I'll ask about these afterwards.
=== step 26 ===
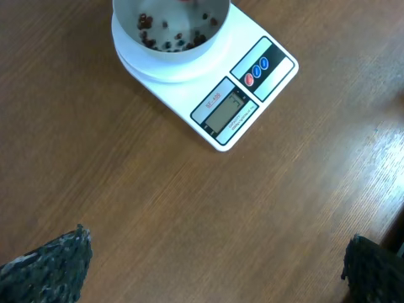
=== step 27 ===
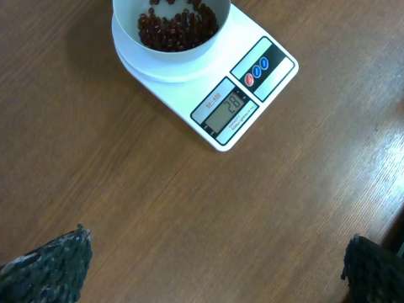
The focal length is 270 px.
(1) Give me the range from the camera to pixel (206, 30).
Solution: 31.4 cm.
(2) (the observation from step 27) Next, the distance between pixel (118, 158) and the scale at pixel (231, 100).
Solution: 15.5 cm.
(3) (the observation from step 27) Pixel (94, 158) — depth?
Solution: 34.4 cm.
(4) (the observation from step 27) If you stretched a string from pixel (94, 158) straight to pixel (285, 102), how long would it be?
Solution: 25.0 cm.
